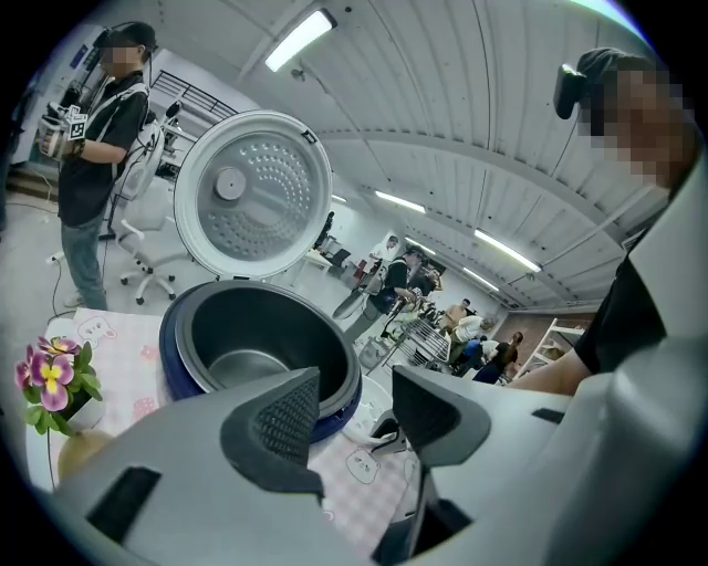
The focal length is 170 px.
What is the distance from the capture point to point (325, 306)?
2.98 metres

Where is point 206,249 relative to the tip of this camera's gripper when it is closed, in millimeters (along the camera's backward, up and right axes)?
(-78, 106, -213)

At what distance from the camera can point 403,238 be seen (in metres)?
4.65

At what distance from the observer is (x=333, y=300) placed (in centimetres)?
347.2

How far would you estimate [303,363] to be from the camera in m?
0.30

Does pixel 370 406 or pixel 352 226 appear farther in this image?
pixel 352 226

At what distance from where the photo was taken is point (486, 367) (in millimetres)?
2251

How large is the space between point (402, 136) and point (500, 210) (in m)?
1.88

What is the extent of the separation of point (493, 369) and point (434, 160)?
346.0 cm

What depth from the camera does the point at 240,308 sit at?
0.25 metres

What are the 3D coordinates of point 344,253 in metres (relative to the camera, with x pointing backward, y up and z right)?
(-4.865, 0.977, -0.244)

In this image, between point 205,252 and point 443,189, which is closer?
point 205,252

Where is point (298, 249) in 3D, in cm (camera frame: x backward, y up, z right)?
(-34.3, 8.0, -11.6)

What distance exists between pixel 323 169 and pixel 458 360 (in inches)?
178.60

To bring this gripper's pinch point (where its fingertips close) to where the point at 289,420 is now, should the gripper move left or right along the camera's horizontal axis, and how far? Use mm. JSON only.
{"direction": "left", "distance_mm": 39}

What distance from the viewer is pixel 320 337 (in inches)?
11.79

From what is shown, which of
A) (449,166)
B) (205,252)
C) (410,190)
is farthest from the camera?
(410,190)

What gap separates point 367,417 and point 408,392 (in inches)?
18.00

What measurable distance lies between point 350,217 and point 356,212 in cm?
23.8

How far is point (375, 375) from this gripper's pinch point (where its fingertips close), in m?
2.21

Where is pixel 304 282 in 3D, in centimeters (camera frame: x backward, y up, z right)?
(-329.8, 8.9, -96.6)

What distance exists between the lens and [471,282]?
4.62m

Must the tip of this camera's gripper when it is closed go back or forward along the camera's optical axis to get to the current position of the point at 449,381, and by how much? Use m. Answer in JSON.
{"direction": "back", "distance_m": 0.045}

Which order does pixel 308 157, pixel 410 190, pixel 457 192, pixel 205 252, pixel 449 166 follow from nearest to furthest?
pixel 205 252
pixel 308 157
pixel 449 166
pixel 457 192
pixel 410 190

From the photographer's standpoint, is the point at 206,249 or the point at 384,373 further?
the point at 384,373

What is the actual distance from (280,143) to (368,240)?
15.346 ft

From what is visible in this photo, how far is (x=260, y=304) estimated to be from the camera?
27.3 cm
